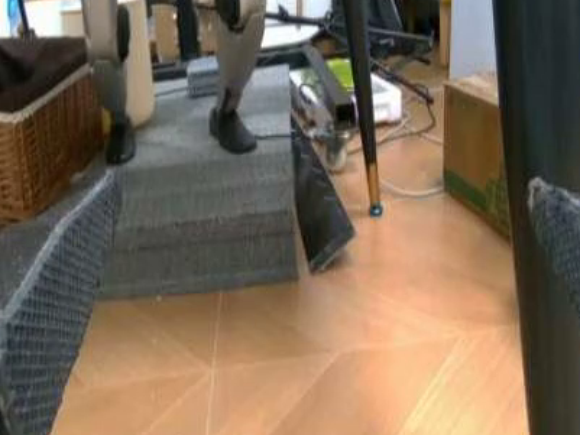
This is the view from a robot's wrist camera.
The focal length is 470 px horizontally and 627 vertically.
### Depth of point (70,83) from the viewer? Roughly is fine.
104 centimeters

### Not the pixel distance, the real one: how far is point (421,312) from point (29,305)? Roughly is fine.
78 centimeters

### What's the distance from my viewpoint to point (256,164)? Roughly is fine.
105 centimeters

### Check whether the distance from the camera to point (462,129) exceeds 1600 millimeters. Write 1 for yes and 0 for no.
0

